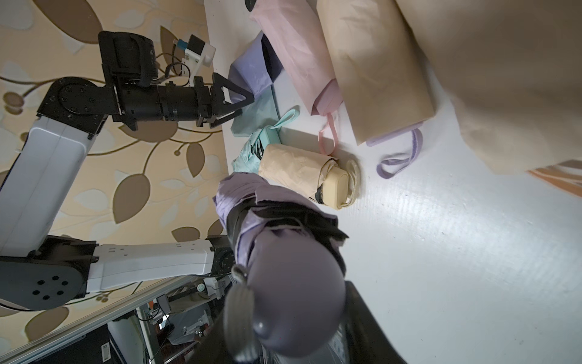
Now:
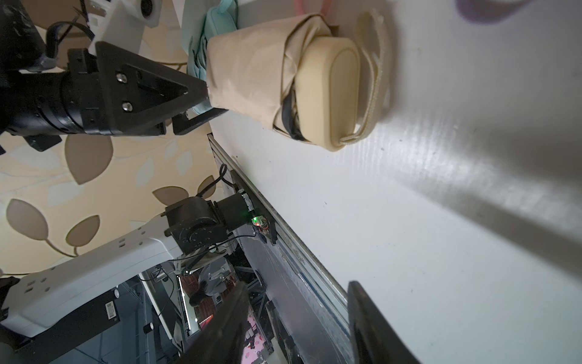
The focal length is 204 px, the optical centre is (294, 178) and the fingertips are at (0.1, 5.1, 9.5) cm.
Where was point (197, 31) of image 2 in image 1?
[255, 137]
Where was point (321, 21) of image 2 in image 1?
[334, 161]
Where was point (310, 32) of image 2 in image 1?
[330, 166]
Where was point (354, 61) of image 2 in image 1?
[346, 179]
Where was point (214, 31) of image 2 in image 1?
[268, 140]
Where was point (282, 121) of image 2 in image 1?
[315, 196]
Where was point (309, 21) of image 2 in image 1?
[330, 161]
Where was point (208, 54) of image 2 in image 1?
[265, 152]
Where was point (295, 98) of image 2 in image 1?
[321, 188]
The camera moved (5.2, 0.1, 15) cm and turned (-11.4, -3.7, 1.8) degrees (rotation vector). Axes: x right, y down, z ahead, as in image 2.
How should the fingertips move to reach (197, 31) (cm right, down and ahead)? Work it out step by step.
Match in image 1: (255, 137)
Lens distortion: small
With the camera's turn undone = (255, 137) rotated by (11.4, 3.7, -1.8) degrees = (265, 94)
Disparity in x = 265 − 197 = 68 px
Pixels from centre = 265 − 294 = -29 px
Depth = (focal length × move right − pixels from centre × move ahead) / disparity = (204 × 5.2 − (-29) × 15) / 68 = (1060.8 − (-435)) / 68 = 1495.8 / 68 = 22.0 cm
Right of the camera ≈ -10.6 cm
Down from the camera ≈ -14.9 cm
From the fingertips = (right, down, depth) − fingertips = (-10.6, -14.9, 22.0) − (0.1, 5.1, 9.5) = (-10.7, -20.0, 12.5) cm
Between the fingers? no
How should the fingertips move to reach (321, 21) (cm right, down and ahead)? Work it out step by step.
Match in image 1: (334, 161)
Lens distortion: small
With the camera's turn undone = (334, 161) rotated by (11.4, 3.7, -1.8) degrees = (348, 117)
Disparity in y = 117 − 21 = 96 px
Pixels from centre = 117 − 178 = -61 px
Depth = (focal length × move down − pixels from centre × move ahead) / disparity = (204 × 0.1 − (-61) × 15) / 96 = (20.4 − (-915)) / 96 = 935.4 / 96 = 9.7 cm
Right of the camera ≈ 1.3 cm
Down from the camera ≈ -7.0 cm
From the fingertips = (right, down, depth) − fingertips = (1.3, -7.0, 9.7) − (0.1, 5.1, 9.5) = (1.2, -12.1, 0.2) cm
Between the fingers? no
